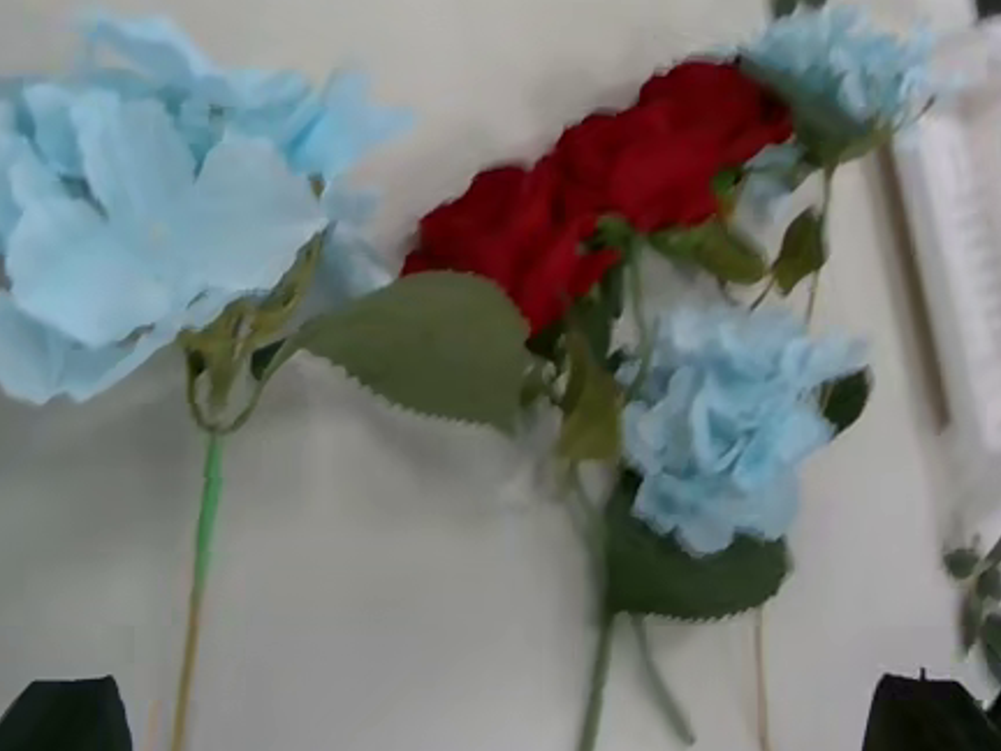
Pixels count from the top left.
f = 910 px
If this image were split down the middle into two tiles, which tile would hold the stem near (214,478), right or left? left
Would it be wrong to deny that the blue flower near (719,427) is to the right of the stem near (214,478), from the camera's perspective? yes
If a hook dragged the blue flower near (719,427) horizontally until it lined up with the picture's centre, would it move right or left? left
